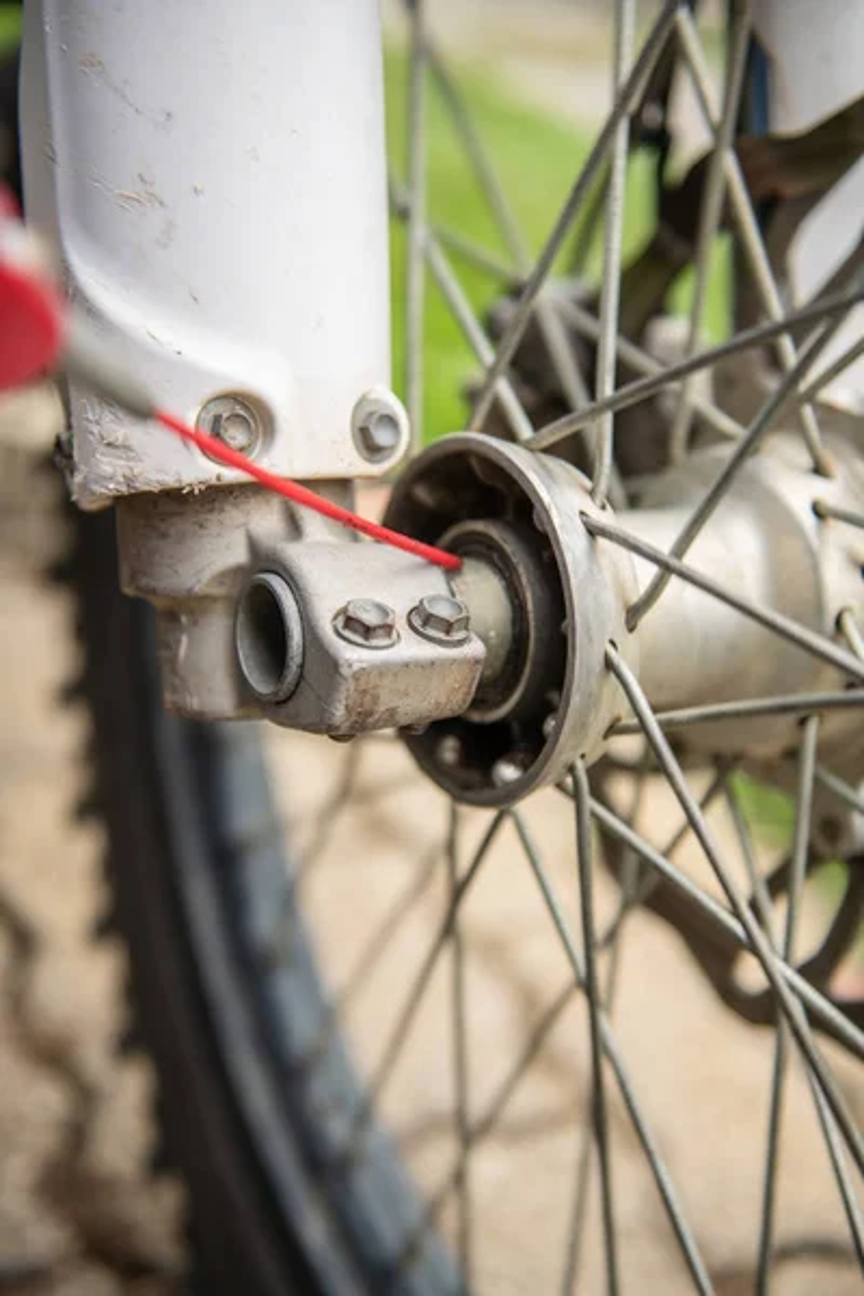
depth of the hex bolt at (381, 426)
Round it.
Answer:
That's 18 in.
Could you estimate how far the surface at (83, 281) is from the camera? Round it.
Answer:
Depth: 17 in.
How much distance separates the camera from the surface at (130, 312)? Round it.
Answer:
About 17 in.
From the camera, how far is the surface at (353, 662)? Round it.
Answer:
16 in, roughly.
Estimate how far the surface at (353, 662) lies from the surface at (117, 46) in the physical scene. Round it.
Answer:
Around 5 in, point to point.
Determine whether the surface at (117, 46) is positioned at a distance of less than 40 in from the camera. (yes/no)
Answer:
yes
